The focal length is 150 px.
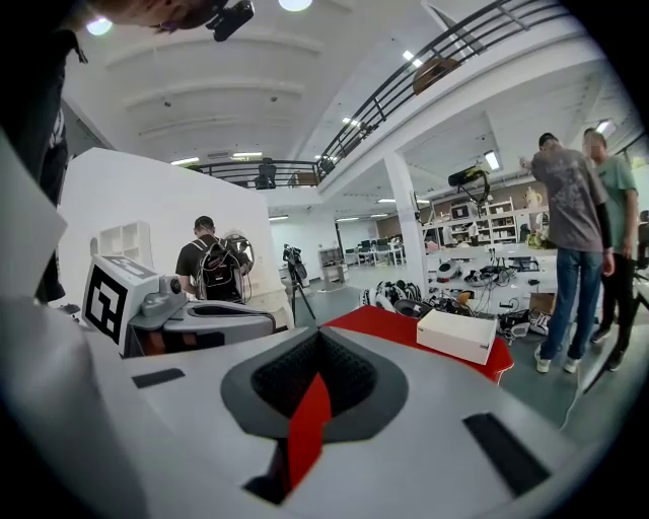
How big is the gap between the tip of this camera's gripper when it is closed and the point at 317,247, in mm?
5265

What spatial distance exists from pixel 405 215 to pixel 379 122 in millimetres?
1832

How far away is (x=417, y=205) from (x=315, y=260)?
12.581 feet

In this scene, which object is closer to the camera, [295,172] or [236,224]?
[236,224]

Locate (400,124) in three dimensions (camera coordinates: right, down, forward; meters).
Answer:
(1.082, -1.863, 1.640)

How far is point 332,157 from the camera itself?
391.0 cm

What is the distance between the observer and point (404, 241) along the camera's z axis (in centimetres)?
221.5

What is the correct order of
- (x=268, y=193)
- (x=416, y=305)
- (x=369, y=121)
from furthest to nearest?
(x=268, y=193) → (x=369, y=121) → (x=416, y=305)

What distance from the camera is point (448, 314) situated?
1.485 feet

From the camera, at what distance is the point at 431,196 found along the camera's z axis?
1817 millimetres

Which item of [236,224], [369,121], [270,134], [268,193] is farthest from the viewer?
[270,134]

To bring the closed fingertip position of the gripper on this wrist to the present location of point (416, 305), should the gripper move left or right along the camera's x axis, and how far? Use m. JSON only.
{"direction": "right", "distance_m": 1.123}

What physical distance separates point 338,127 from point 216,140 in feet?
15.15

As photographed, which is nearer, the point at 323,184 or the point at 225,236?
the point at 225,236

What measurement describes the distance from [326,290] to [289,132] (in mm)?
5810

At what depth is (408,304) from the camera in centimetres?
176.7

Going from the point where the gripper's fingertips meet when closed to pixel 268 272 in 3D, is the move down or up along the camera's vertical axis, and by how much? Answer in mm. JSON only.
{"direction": "down", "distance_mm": 177}

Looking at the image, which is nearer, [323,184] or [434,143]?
[434,143]

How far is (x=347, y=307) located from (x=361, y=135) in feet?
12.03

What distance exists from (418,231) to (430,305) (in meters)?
1.04

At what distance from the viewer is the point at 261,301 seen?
1623 millimetres

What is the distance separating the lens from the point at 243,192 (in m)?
1.99

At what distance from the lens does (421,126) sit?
1.44 meters

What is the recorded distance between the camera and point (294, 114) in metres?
4.00

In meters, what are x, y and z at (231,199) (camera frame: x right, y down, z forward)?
(-1.273, -0.781, 1.870)

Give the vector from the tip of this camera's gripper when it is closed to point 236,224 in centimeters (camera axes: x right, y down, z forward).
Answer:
(-115.8, -46.9, 177.1)

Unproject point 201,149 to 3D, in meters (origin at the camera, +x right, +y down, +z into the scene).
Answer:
(-4.757, -4.128, 4.286)
